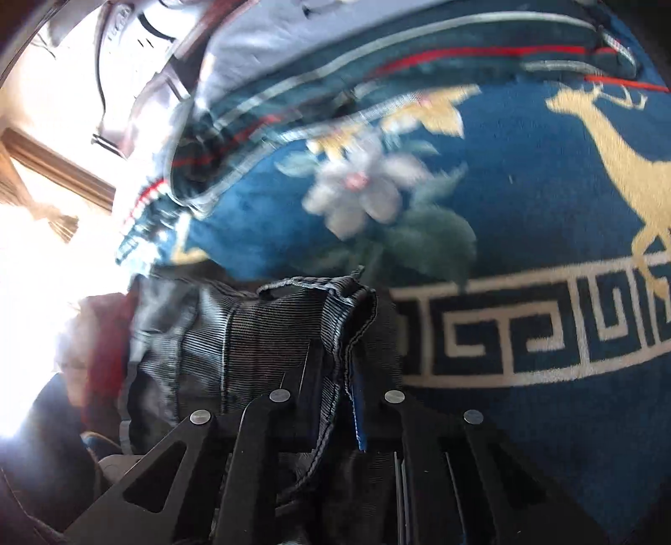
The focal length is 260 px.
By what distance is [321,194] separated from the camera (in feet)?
0.79

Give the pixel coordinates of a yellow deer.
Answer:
[621,168]

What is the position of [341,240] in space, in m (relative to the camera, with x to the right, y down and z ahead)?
(0.006, -0.032, 0.209)

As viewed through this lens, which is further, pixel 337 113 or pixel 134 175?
pixel 134 175

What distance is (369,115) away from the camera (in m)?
0.23

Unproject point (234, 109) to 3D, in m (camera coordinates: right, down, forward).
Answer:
(-0.150, -0.258, 0.309)

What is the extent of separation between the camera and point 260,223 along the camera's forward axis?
0.28m

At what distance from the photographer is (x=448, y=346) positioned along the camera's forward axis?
0.442 ft

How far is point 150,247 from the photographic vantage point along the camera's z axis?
549 mm

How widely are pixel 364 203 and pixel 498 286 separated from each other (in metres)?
0.12

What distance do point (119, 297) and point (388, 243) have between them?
65.8cm

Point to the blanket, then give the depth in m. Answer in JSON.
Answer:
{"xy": [524, 440], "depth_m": 0.088}

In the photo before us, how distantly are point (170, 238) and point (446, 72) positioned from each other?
0.56 metres

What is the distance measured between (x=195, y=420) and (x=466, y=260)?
15.9cm

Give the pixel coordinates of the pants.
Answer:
[273,331]

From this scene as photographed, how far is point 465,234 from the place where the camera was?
15.0cm

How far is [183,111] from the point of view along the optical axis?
384 mm

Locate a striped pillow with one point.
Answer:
(357, 50)

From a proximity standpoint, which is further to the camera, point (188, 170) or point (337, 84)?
point (188, 170)

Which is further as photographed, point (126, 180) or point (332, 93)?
point (126, 180)

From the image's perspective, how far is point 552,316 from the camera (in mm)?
103
